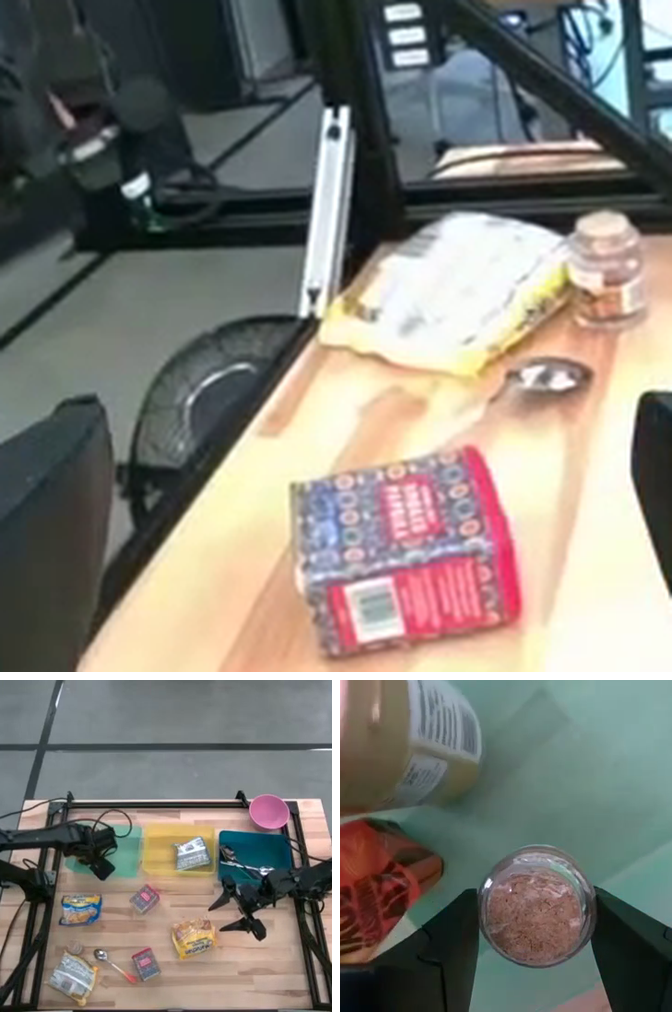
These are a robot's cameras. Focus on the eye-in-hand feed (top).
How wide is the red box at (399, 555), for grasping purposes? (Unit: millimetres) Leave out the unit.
80
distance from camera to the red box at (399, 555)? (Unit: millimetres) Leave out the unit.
354
